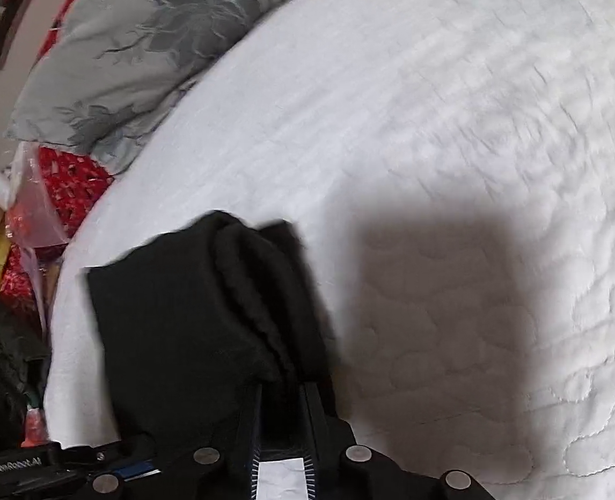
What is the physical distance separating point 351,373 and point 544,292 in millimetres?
86

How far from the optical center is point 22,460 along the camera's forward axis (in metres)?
0.09

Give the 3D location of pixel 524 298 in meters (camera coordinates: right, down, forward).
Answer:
(0.078, 0.014, 0.098)

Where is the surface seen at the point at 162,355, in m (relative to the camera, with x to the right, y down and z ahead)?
(-0.067, 0.048, 0.138)

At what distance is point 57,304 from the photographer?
24.13 inches

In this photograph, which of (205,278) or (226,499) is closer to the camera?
(226,499)

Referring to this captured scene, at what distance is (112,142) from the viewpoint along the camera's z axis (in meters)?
0.48

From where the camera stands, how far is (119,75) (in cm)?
36.5

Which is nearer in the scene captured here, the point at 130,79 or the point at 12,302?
the point at 130,79

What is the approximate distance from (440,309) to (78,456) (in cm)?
20.6

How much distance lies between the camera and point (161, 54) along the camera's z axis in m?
0.36

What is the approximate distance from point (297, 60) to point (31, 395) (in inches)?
32.79

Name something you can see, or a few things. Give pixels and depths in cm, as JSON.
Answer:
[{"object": "bed", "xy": [481, 152], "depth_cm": 12.5}, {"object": "pants", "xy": [180, 334], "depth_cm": 13.3}, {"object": "grey flowered pillow", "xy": [159, 34], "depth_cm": 33.1}]

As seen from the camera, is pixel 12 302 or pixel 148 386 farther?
pixel 12 302

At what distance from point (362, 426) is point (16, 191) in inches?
38.45

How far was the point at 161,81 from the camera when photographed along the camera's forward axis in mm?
410

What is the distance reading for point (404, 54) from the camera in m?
0.17

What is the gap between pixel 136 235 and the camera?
32.8 centimetres
